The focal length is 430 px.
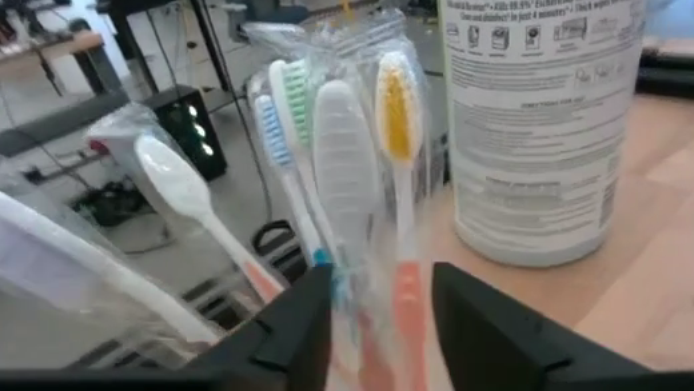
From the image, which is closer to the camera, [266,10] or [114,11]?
[114,11]

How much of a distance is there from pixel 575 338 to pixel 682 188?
0.34 m

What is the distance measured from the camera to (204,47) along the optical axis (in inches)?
122.00

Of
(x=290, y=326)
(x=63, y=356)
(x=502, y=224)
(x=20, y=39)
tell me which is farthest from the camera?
(x=20, y=39)

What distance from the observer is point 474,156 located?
0.27 metres

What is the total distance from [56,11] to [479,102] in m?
3.14

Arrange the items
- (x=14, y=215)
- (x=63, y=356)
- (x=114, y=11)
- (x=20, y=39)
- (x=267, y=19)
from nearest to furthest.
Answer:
(x=14, y=215) < (x=63, y=356) < (x=20, y=39) < (x=114, y=11) < (x=267, y=19)

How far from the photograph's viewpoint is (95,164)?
2536 millimetres

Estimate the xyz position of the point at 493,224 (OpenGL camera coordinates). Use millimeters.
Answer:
(94, -19, -281)

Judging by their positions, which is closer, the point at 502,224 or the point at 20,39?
the point at 502,224

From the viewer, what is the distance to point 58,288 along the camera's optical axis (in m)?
0.10

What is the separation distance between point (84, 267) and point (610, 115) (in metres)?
0.25

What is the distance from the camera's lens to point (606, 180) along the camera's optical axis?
0.26 metres

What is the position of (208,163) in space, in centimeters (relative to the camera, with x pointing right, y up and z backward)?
(-75.5, 17.4, -234.9)

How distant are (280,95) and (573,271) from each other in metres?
0.23

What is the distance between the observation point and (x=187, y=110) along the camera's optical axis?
2199mm

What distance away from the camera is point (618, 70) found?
219 millimetres

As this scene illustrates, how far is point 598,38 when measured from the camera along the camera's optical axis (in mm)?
205

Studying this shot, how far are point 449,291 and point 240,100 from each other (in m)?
3.31

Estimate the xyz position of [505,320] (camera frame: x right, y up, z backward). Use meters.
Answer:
(0.027, -0.021, -0.073)

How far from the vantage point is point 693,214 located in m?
0.30

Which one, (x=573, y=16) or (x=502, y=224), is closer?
(x=573, y=16)

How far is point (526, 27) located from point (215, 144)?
7.509ft
